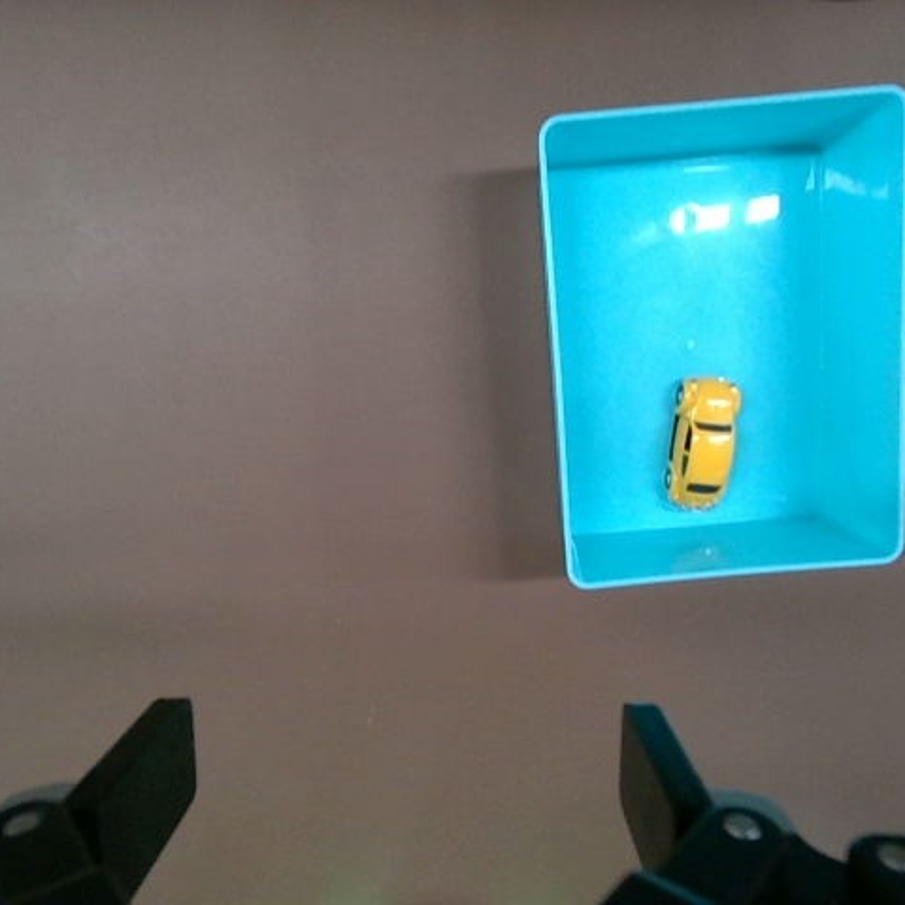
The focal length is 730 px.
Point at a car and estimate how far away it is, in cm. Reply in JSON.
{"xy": [702, 442], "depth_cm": 56.8}
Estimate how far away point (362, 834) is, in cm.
66.7
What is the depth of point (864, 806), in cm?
65.9
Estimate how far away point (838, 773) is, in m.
0.653
